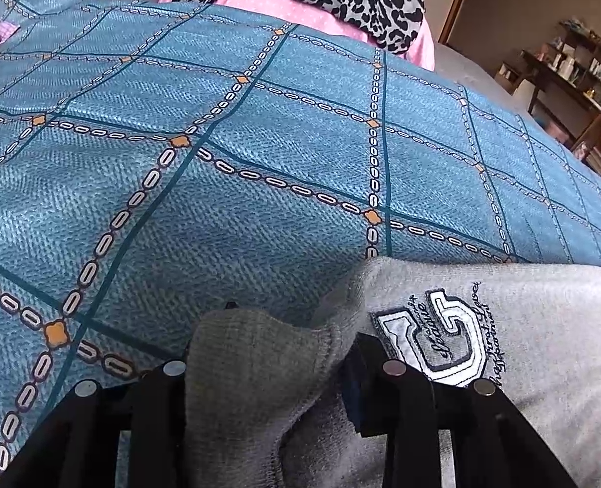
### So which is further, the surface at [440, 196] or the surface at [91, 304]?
Between the surface at [440, 196] and the surface at [91, 304], the greater distance from the camera belongs to the surface at [440, 196].

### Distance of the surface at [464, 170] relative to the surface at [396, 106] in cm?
The 3D distance between the surface at [396, 106] and the surface at [464, 170] comes to 10.5 centimeters.

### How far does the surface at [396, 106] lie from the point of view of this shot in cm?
From the viewpoint of this photo, the surface at [396, 106] is 30.8 centimeters away.

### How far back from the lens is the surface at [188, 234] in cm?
From where the picture was taken, the surface at [188, 234] is about 14.5 centimeters away.

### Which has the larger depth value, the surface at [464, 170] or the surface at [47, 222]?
Given the surface at [464, 170] and the surface at [47, 222], the farther one from the lens is the surface at [464, 170].

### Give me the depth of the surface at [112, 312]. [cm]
The distance between the lens and the surface at [112, 312] is 10.9 centimeters.

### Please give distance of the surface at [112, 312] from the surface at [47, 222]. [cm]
distance from the surface at [112, 312] to the surface at [47, 222] is roughly 6.7 centimeters

